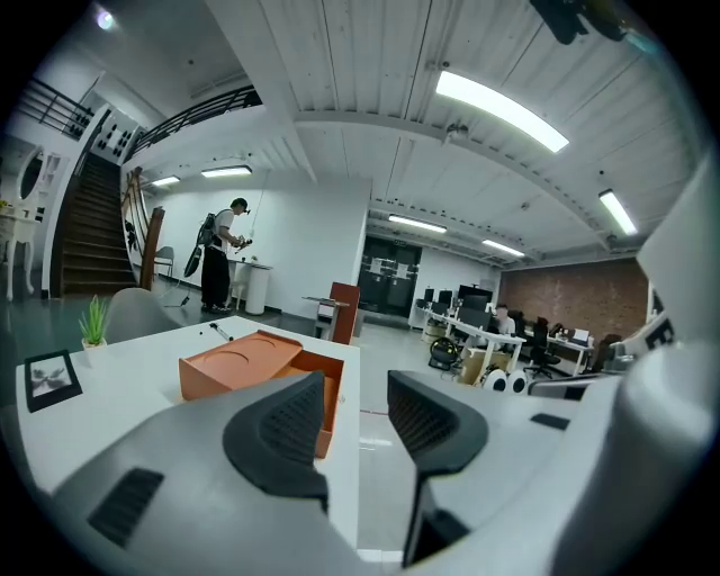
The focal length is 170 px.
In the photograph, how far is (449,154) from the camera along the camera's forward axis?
175.8cm

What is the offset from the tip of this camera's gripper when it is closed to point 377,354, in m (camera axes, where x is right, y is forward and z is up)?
(0.285, 2.572, -1.039)

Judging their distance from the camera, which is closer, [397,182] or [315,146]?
[315,146]

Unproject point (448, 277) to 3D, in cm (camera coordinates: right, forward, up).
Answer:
(245.9, 439.9, 31.7)

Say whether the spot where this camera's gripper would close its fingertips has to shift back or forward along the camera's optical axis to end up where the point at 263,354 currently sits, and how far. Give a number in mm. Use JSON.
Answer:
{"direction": "forward", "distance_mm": 222}

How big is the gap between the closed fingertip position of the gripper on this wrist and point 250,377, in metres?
0.25

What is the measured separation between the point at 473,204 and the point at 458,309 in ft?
6.71

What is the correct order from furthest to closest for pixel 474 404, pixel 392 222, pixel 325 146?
pixel 392 222, pixel 325 146, pixel 474 404

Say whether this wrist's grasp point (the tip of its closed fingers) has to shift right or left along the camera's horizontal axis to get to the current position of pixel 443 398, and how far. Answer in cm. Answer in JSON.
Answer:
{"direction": "right", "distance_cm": 2.7}

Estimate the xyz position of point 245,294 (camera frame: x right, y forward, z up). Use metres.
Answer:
(-1.870, 2.493, -0.090)

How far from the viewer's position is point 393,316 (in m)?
4.47

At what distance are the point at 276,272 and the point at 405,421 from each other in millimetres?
3064

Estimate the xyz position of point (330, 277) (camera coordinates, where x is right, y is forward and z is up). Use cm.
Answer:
(-48.1, 274.5, 18.7)

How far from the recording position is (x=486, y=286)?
4.38 meters

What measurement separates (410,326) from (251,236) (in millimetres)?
4319

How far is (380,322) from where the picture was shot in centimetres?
456.1

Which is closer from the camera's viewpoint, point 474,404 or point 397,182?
point 474,404

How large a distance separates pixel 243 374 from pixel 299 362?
19.1 cm

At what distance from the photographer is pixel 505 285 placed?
4430 millimetres

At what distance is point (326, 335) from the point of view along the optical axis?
2352 mm

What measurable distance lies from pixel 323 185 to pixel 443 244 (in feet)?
11.17

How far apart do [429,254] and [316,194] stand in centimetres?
323.4

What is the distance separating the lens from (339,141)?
193.1cm

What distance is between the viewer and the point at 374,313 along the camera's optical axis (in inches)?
176.31

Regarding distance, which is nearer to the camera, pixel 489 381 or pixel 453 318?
pixel 489 381

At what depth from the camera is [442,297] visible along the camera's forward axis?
359.0 centimetres

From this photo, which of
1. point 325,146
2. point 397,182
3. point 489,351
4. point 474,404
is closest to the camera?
point 474,404
